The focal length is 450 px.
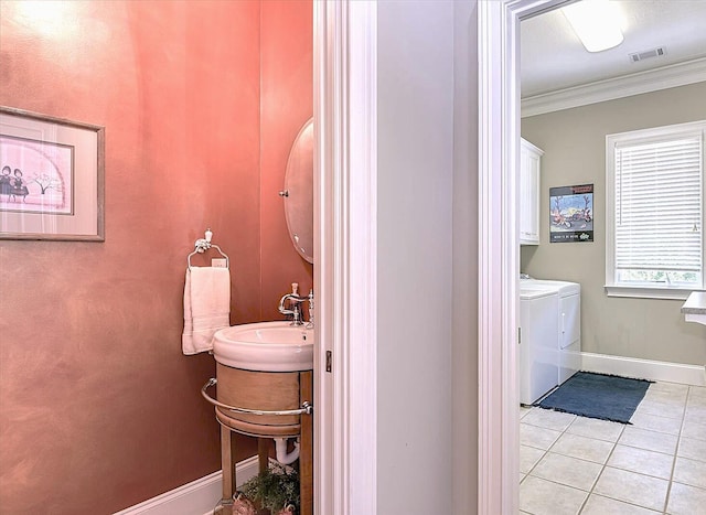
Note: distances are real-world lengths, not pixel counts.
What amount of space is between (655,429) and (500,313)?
2370 mm

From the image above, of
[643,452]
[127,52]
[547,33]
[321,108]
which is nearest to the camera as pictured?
[321,108]

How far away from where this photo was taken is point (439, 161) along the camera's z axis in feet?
4.85

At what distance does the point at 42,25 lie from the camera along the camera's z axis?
1.57m

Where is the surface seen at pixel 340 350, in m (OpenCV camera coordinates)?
(-0.03, 0.24, 1.15)

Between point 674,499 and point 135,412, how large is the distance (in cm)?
248

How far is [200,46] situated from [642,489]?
2993mm

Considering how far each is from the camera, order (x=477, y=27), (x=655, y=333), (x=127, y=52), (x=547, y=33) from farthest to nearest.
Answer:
(x=655, y=333) > (x=547, y=33) > (x=127, y=52) > (x=477, y=27)

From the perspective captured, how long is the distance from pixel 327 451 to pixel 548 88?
438cm

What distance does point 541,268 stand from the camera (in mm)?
4660

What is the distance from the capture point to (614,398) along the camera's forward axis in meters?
3.59

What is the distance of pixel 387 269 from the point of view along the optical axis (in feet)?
4.13

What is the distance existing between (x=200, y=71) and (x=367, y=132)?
1.24 metres

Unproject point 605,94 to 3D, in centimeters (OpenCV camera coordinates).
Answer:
(241, -156, 427)

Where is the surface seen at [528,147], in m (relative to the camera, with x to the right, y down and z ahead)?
(1.73, -1.09, 4.39)

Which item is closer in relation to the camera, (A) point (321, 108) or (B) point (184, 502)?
(A) point (321, 108)

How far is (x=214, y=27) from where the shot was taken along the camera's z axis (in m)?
2.07

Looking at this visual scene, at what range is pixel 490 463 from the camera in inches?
55.9

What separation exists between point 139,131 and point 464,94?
1.30 meters

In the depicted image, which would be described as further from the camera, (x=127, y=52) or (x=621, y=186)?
(x=621, y=186)

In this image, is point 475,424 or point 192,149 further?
point 192,149

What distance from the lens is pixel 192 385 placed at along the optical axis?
202cm

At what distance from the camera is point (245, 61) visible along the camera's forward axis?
2.21 meters
